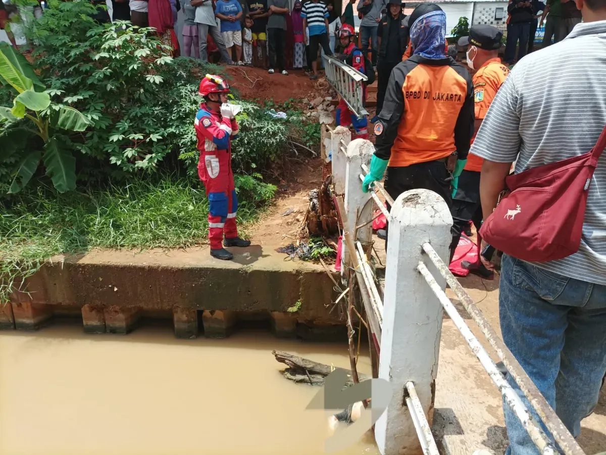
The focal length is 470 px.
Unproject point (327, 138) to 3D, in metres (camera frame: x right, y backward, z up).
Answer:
(0.31, -5.72, 1.09)

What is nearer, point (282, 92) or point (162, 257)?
point (162, 257)

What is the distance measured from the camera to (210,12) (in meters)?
8.66

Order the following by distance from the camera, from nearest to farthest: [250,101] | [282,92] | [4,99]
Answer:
[4,99] → [250,101] → [282,92]

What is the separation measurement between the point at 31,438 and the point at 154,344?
1.45m

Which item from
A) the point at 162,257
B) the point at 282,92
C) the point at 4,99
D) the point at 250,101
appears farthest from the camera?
the point at 282,92

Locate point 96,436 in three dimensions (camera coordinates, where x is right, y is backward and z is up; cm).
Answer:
(-173, -389, -174)

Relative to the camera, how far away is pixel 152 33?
796cm

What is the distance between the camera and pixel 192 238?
5215 mm

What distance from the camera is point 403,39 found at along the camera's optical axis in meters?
7.41

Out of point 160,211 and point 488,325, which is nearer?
point 488,325

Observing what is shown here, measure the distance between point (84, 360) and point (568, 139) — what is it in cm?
489

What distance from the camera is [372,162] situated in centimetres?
307

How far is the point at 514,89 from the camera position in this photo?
148 cm

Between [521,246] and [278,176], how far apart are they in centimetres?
555

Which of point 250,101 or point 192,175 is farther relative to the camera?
point 250,101

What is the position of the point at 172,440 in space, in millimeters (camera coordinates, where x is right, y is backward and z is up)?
(-1069, -3830, -1745)

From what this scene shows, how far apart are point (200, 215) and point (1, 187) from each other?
2.47m

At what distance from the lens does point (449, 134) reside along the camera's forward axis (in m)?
3.10

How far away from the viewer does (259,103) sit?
845 cm

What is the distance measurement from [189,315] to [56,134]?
114 inches

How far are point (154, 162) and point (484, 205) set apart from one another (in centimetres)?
483

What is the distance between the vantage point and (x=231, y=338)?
5.15 metres
